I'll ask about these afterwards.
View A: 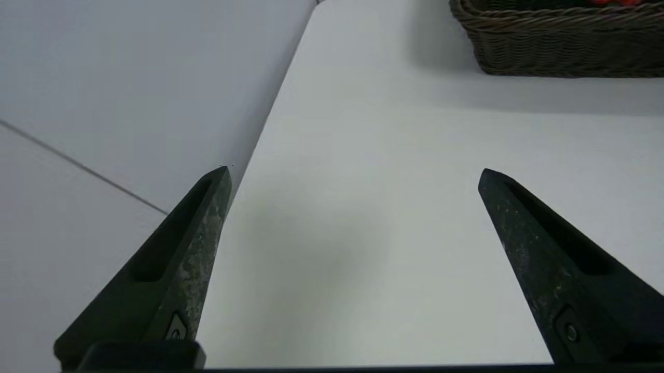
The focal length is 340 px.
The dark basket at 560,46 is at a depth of 31.1 cm.
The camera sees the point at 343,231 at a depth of 34.0 cm.
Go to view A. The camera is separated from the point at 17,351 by 29.3 cm.
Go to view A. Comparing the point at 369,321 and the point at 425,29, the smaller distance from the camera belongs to the point at 369,321.
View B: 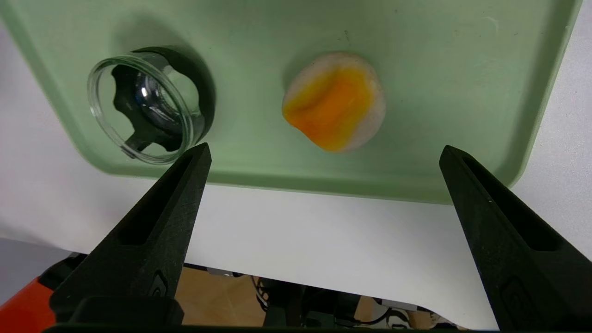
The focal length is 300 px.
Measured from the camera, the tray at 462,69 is 17.6 cm away.
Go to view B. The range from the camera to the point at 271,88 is 21.9 cm.
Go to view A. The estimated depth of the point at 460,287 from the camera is 28.6 cm.
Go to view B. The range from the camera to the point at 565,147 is 18.3 cm.
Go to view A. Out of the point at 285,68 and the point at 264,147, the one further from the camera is the point at 285,68.
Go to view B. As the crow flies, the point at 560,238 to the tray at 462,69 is 13.2 cm.
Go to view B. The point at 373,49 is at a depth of 18.5 cm.
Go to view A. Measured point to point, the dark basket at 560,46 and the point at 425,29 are 18.4 cm apart.
